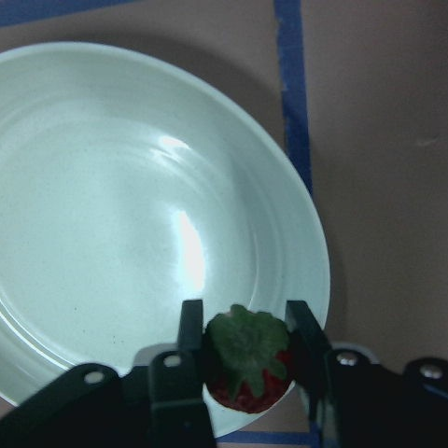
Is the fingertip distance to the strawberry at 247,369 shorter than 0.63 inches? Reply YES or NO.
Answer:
NO
